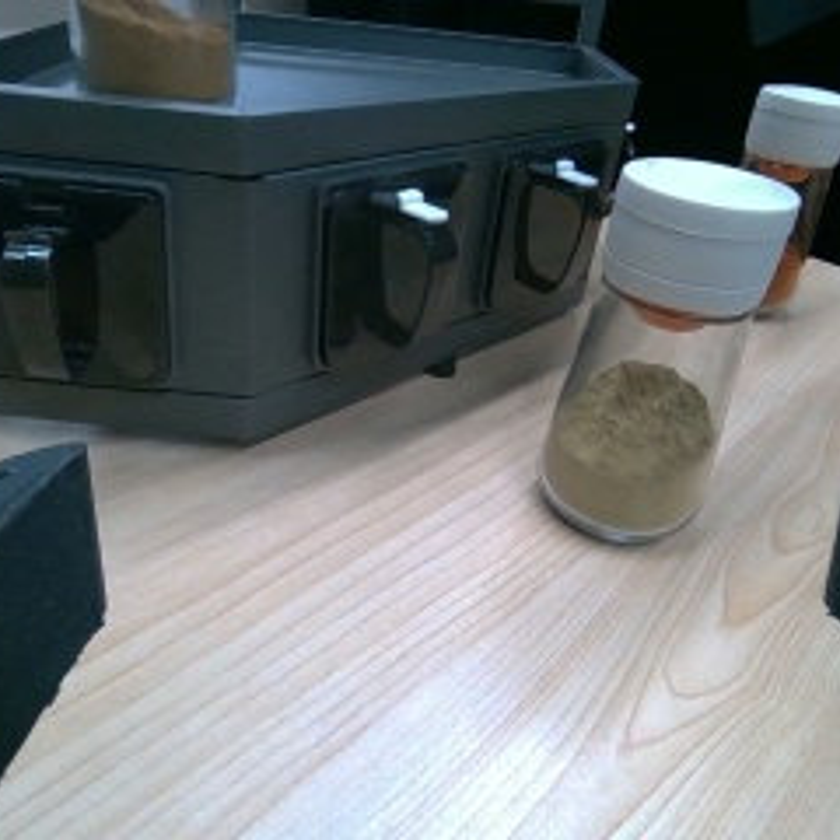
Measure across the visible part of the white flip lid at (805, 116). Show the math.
True span: about 5.0 cm
Edges: (794, 161), (812, 90)
Span in pixels = sqrt((812 - 794)^2 + (161 - 90)^2) = 73 px
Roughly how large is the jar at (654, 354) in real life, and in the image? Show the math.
True span: about 15.6 cm
Edges: (594, 535), (717, 166)
Span in pixels = sqrt((717 - 594)^2 + (535 - 166)^2) = 389 px
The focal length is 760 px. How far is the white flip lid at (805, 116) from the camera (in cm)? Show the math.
Depth = focal length * true span / span in pixels = 760 * 5.0 / 73 = 52.1 cm
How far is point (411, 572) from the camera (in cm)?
30.8
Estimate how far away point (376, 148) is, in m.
0.347
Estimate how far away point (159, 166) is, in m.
0.301
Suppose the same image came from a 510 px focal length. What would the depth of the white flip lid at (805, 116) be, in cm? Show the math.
Depth = focal length * true span / span in pixels = 510 * 5.0 / 73 = 34.9 cm
